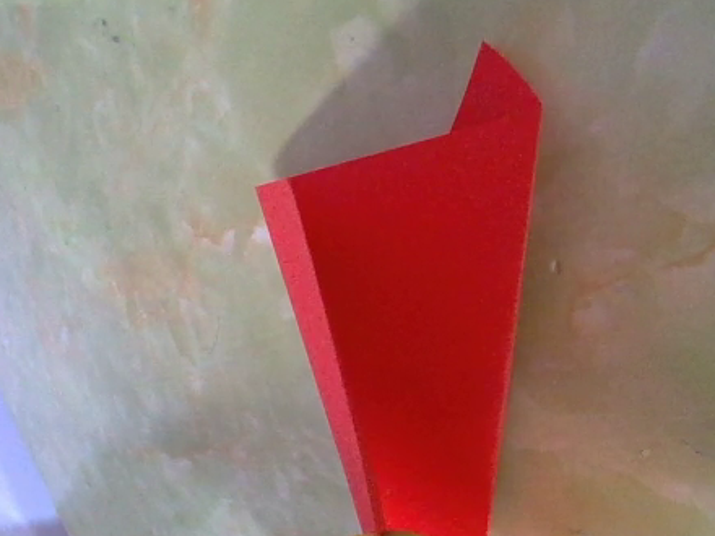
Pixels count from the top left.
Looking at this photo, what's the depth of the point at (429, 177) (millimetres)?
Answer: approx. 104 millimetres
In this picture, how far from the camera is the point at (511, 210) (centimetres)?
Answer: approx. 10.4 centimetres
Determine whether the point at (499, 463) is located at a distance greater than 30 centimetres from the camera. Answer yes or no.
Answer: no
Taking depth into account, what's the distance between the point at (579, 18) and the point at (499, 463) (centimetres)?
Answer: approx. 8.7 centimetres
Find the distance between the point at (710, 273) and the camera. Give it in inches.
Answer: approx. 3.5 inches
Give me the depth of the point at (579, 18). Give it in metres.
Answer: approx. 0.093 metres
